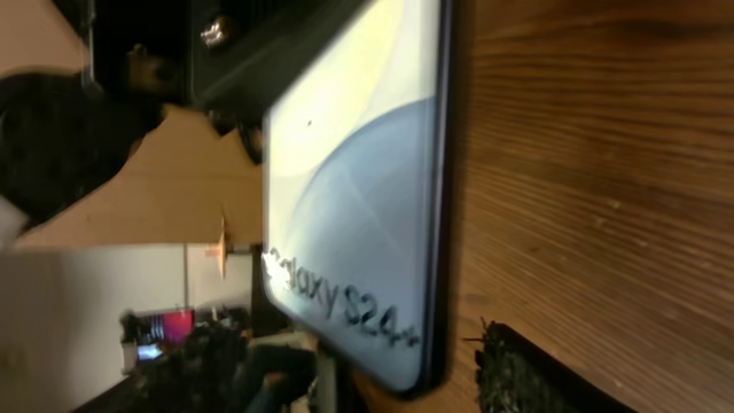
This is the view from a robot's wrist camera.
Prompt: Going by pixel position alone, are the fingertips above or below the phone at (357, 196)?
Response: below

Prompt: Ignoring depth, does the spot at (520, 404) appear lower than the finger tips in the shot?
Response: yes

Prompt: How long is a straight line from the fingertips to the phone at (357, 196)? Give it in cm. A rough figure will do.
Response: 4

